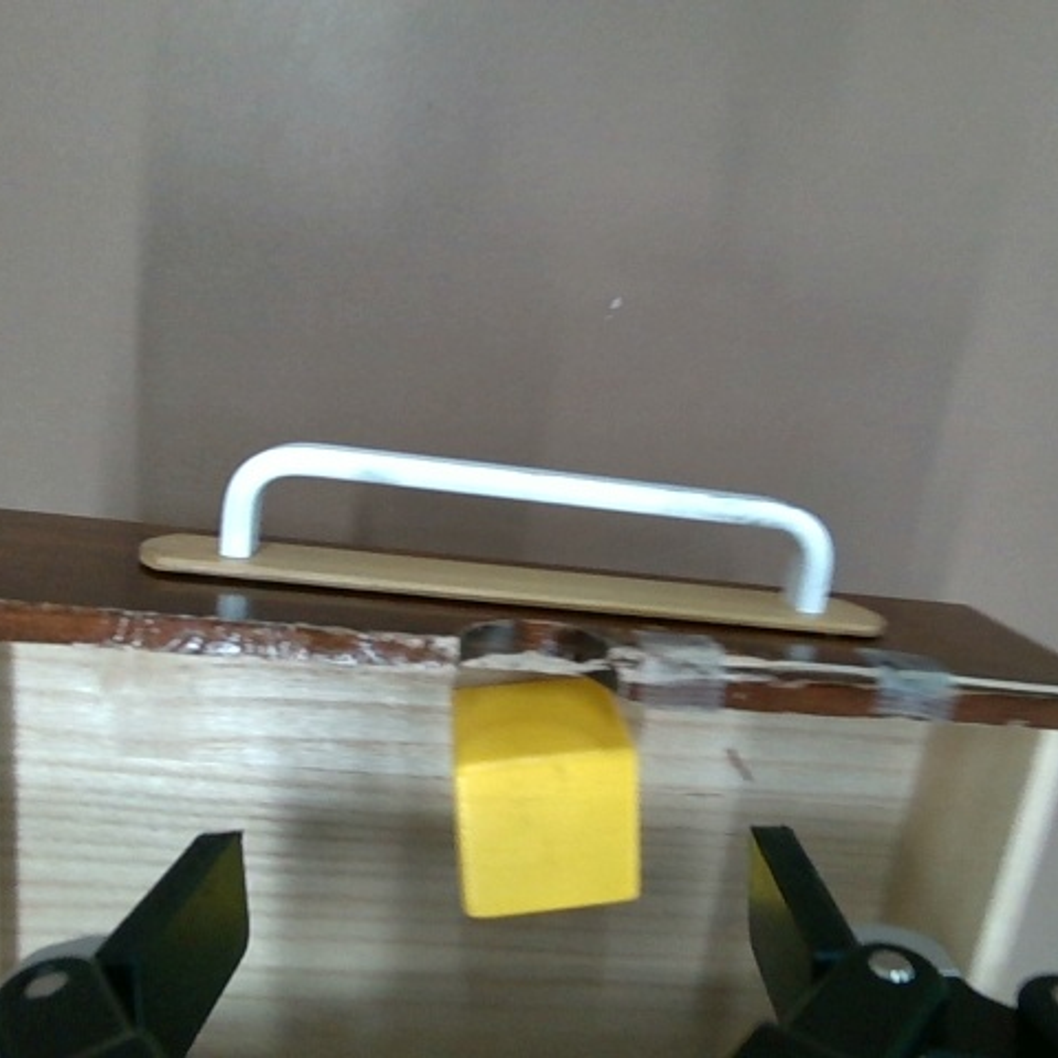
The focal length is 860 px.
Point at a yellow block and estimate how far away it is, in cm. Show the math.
Pixel: (545, 754)
Endpoints: (457, 801), (637, 790)
Apparent span = sqrt((637 - 457)^2 + (801 - 790)^2) = 180 px
Physical span: about 4.8 cm
Depth = focal length * physical span / apparent span = 860 * 4.8 / 180 = 22.9 cm
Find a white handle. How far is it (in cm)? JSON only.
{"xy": [292, 461], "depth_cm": 21.3}
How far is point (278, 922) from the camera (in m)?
0.277
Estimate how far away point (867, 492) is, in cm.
39.3
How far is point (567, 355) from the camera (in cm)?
35.8
